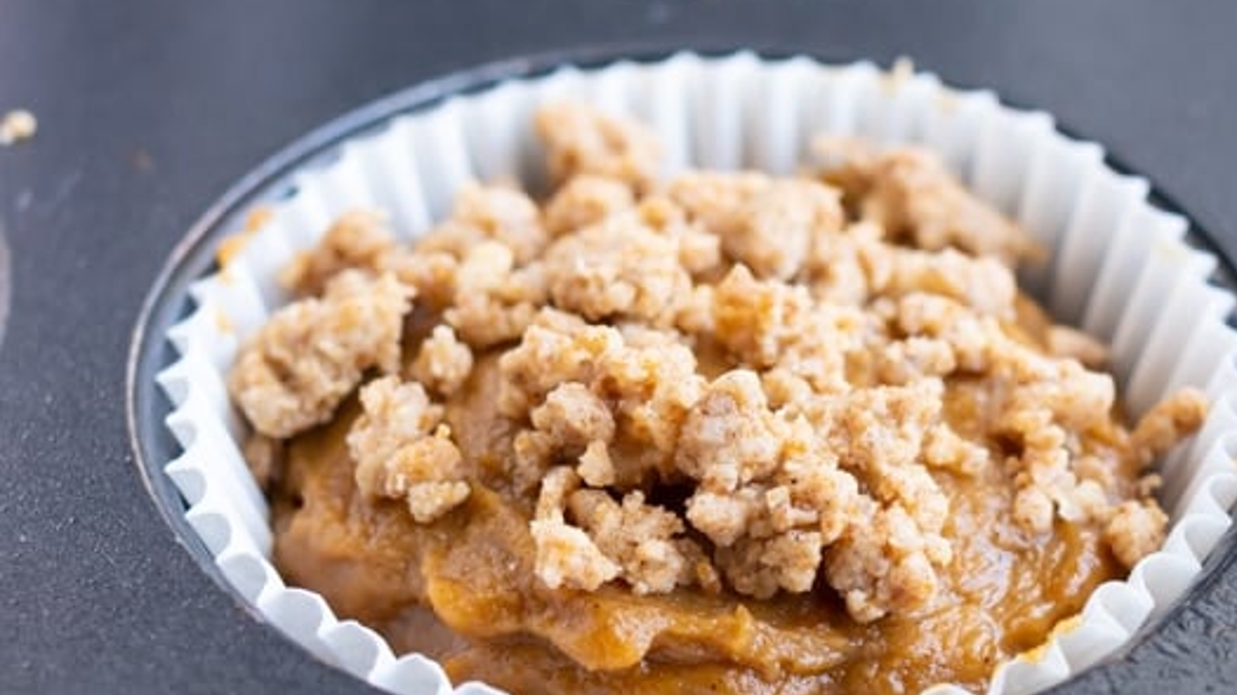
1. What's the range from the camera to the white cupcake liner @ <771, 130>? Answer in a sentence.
The white cupcake liner @ <771, 130> sits 249 mm from the camera.
